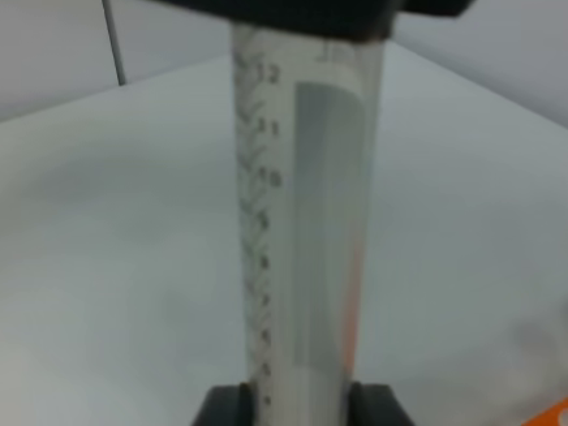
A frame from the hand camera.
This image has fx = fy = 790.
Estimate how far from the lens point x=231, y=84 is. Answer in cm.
71.3 centimetres
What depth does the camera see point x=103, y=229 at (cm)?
54.4 centimetres
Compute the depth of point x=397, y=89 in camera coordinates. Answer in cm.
70.1 centimetres
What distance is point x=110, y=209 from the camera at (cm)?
56.3 centimetres
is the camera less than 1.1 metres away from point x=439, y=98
yes
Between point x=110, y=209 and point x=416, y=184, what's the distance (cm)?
22.2 centimetres
